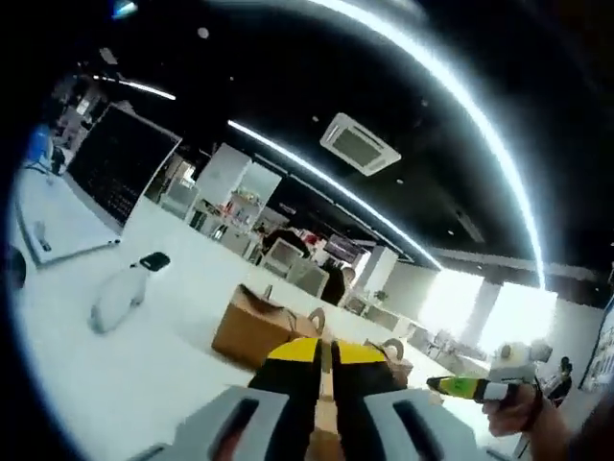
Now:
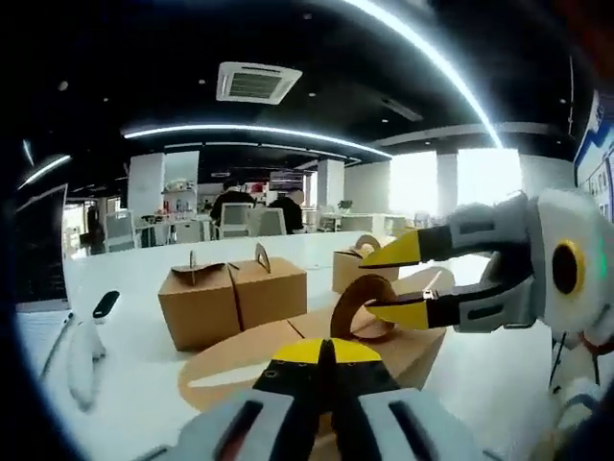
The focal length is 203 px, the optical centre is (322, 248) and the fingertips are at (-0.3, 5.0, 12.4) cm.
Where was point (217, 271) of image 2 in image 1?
[278, 310]
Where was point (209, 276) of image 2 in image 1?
[273, 311]
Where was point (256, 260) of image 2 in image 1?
[309, 318]
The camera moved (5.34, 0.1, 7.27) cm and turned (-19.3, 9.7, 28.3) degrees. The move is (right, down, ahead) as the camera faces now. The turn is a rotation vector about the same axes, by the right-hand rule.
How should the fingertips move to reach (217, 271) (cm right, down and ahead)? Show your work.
In image 1: (278, 310)
Lens distortion: too large to triangulate
Depth ≈ 25.8 cm
Right of the camera ≈ -14.8 cm
Down from the camera ≈ 3.3 cm
From the fingertips = (right, down, depth) - fingertips = (-14.8, 3.3, 25.8) - (-0.3, 5.0, 12.4) = (-14.5, -1.7, 13.4) cm
Between the fingers? no
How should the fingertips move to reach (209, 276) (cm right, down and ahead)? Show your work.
In image 1: (273, 311)
Lens distortion: too large to triangulate
Depth ≈ 23.7 cm
Right of the camera ≈ -14.9 cm
Down from the camera ≈ 3.7 cm
From the fingertips = (right, down, depth) - fingertips = (-14.9, 3.7, 23.7) - (-0.3, 5.0, 12.4) = (-14.6, -1.3, 11.3) cm
Between the fingers? no
